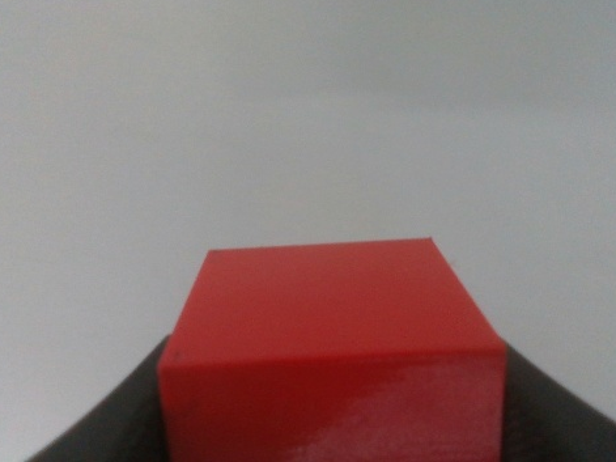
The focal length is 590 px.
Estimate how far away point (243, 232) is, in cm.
21.7
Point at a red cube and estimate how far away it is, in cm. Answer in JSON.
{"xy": [332, 363], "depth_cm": 8.6}
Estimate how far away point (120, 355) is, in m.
0.23
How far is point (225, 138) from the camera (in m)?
0.21
